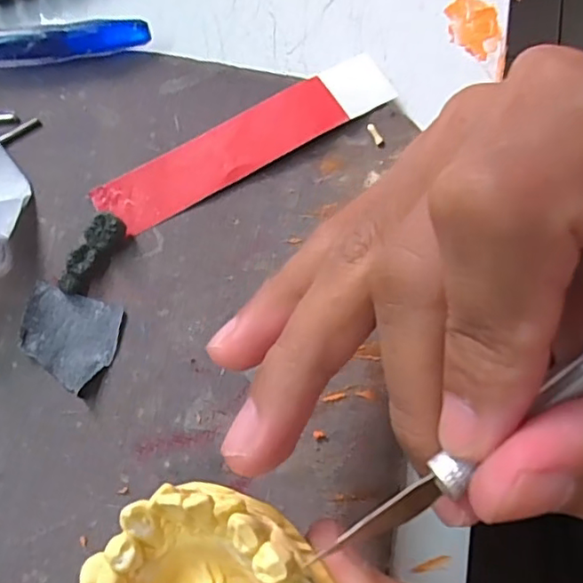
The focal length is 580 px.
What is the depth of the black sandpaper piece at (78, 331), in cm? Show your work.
Edges: (21, 323), (116, 354)
Real span ≈ 2.9 cm
Span in pixels = sqrt((116 - 21)^2 + (354 - 323)^2) = 100 px
Distance = focal length * real span / span in pixels = 580 * 2.9 / 100 = 16.8 cm
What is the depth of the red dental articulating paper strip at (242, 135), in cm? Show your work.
Edges: (112, 214), (382, 73)
Real span ≈ 10.0 cm
Span in pixels = sqrt((382 - 112)^2 + (214 - 73)^2) = 305 px
Distance = focal length * real span / span in pixels = 580 * 10.0 / 305 = 19.0 cm
